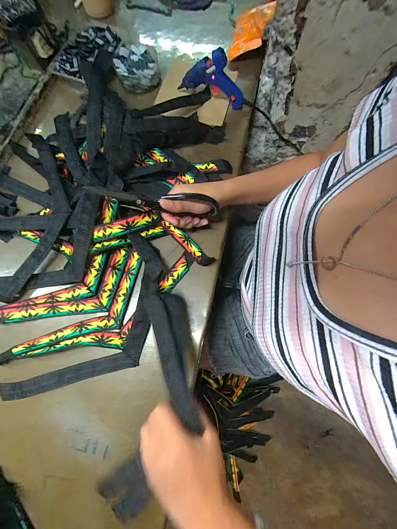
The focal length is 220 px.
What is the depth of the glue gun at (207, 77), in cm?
42.9
